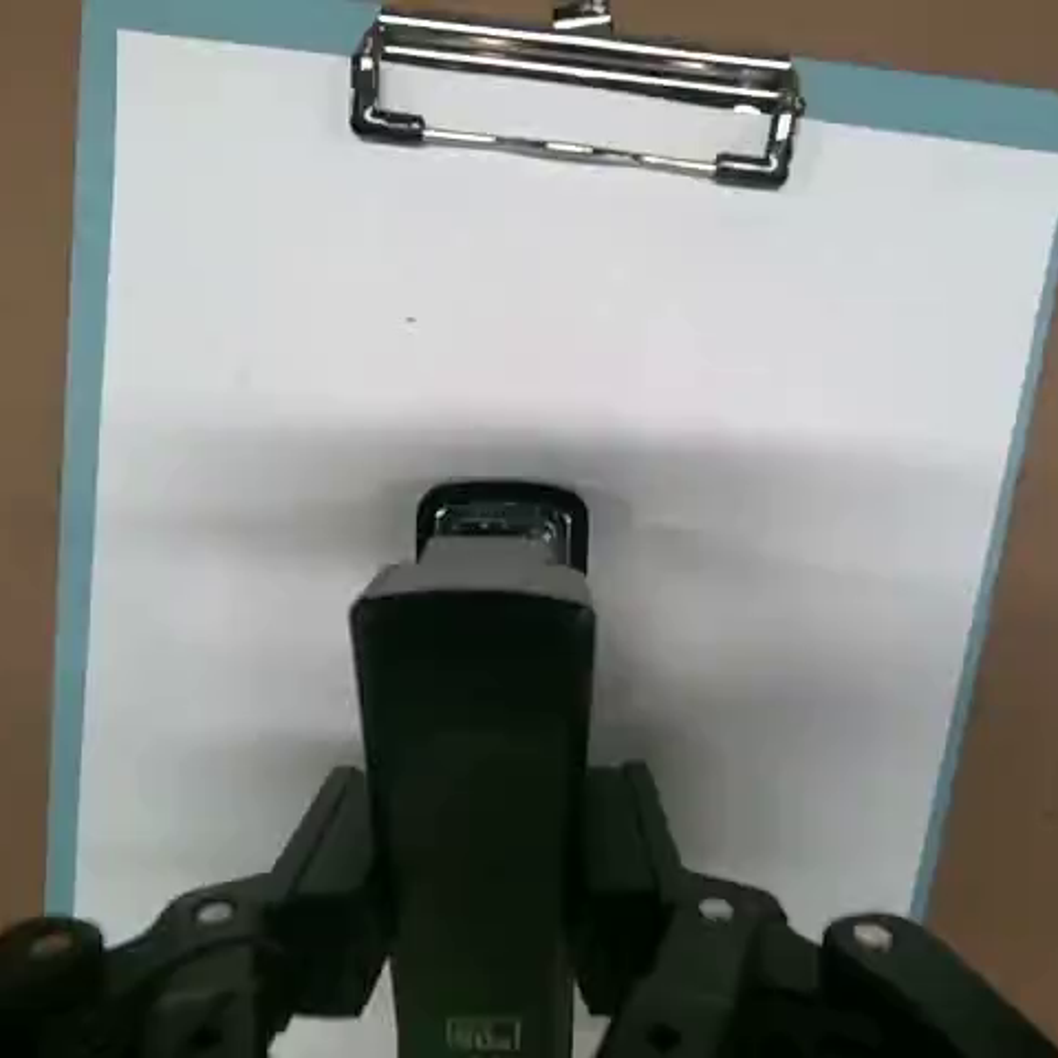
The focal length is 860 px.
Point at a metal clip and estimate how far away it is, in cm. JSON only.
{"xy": [576, 54], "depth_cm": 18.2}
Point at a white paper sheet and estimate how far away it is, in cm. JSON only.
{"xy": [768, 380], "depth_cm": 19.4}
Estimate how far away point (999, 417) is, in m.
0.194
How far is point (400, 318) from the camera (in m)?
0.193
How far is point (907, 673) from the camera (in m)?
0.204
